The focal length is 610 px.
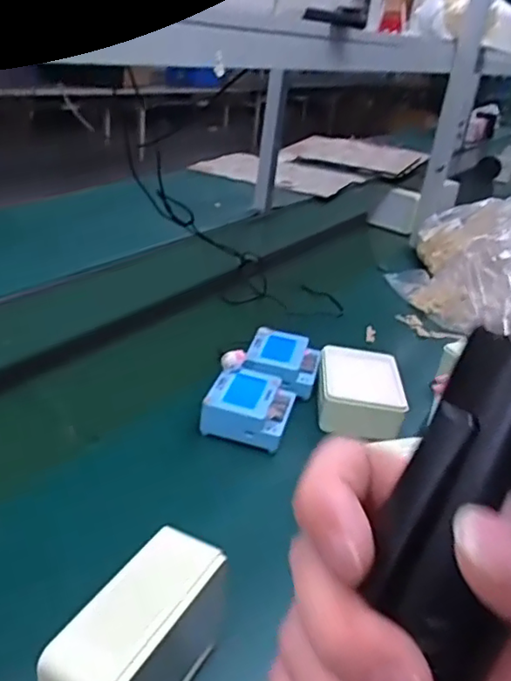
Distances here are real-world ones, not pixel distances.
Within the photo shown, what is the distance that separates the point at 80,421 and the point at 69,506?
103mm

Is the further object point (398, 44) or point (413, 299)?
point (398, 44)

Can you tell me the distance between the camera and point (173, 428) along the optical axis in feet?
2.427

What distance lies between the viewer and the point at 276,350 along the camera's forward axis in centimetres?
84.9

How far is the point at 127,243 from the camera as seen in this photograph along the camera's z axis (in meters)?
1.149

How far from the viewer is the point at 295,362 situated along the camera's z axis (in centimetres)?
83.0

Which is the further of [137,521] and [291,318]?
[291,318]

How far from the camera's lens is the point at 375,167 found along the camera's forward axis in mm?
2326

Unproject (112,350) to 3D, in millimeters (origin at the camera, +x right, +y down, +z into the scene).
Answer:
(-182, 13, 765)

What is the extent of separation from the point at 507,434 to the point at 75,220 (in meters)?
1.122

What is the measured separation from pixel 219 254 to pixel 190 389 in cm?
36.0

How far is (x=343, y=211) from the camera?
6.283 ft

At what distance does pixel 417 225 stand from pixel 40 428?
107.9 cm

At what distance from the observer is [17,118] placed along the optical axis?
208.0 centimetres

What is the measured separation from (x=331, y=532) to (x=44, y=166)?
89.10 inches

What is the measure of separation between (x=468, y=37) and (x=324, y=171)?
0.915m

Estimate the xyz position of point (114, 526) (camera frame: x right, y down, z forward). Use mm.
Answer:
(-168, 222, 715)

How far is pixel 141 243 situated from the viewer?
45.03 inches

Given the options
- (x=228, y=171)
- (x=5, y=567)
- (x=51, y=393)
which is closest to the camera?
(x=5, y=567)

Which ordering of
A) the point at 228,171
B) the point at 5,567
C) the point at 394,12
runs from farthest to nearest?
the point at 228,171 > the point at 394,12 > the point at 5,567

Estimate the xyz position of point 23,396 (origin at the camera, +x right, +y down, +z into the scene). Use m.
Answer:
(-0.283, 0.069, 0.732)

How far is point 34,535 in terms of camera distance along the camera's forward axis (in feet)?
2.280

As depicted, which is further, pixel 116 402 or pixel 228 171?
pixel 228 171
